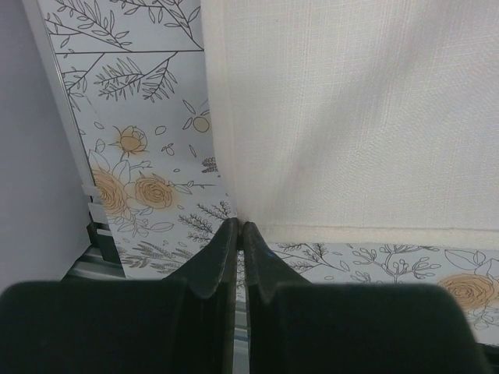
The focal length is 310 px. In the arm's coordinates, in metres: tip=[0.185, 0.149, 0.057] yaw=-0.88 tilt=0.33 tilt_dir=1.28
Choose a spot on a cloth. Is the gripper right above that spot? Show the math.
Cloth: pixel (355, 108)
Spot straight below the gripper: (245, 210)
Offset right in the image: about 0.044 m
Offset up in the image: about 0.055 m
Image right, in the arm's axes = (cos(yaw), sin(yaw)) = (cos(-0.88), sin(-0.88)) = (0.637, -0.771)
Image up, in the arm's axes = (-sin(yaw), cos(yaw)) = (0.771, 0.637)
Move = offset right * image right + offset up * image up = 0.044 * (0.637, -0.771) + 0.055 * (0.771, 0.637) = (0.070, 0.001) m
Goal = tip + move = (0.185, 0.149) + (0.070, 0.001) = (0.255, 0.150) m
Length of the move = sqrt(0.070^2 + 0.001^2) = 0.070 m
Lined up (within 0.02 m)? 0.070 >= 0.02, so no
